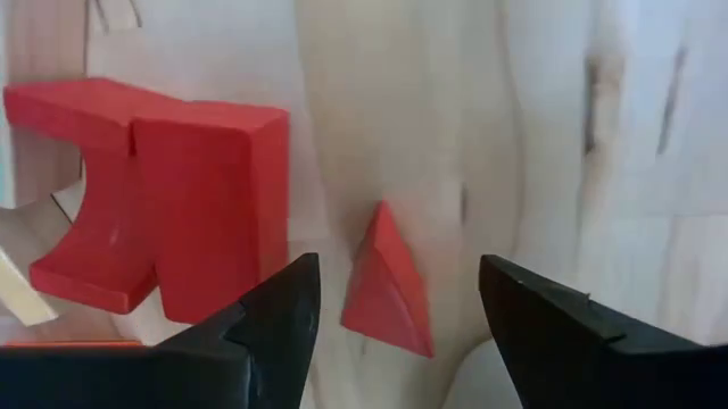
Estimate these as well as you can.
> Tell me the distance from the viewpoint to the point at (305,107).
11.1 cm.
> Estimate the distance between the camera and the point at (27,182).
10.6 cm.
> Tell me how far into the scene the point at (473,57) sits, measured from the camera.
10.2 cm.
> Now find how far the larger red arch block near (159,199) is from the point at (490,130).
9.4 cm.
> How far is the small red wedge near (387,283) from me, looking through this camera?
10.9 cm.
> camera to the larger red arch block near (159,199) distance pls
9.4 cm.
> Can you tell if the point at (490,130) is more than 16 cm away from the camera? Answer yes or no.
No.
